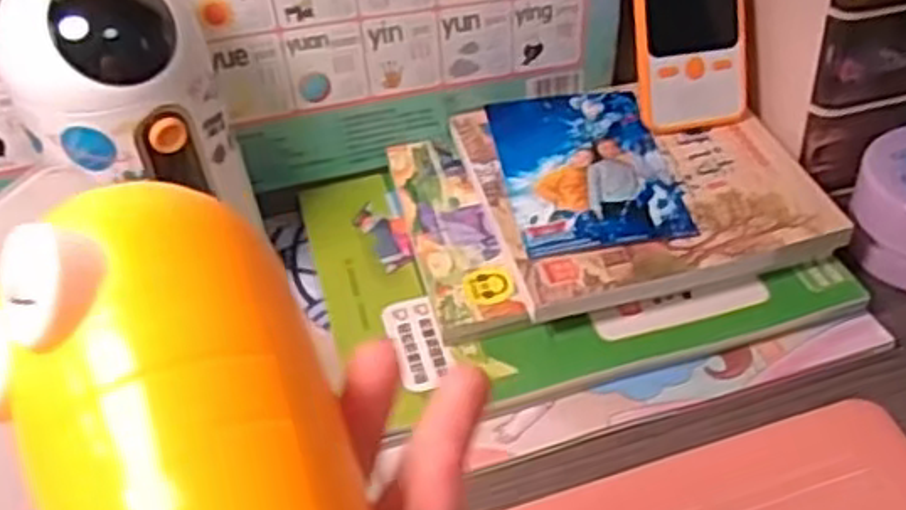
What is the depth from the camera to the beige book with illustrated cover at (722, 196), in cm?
50.5
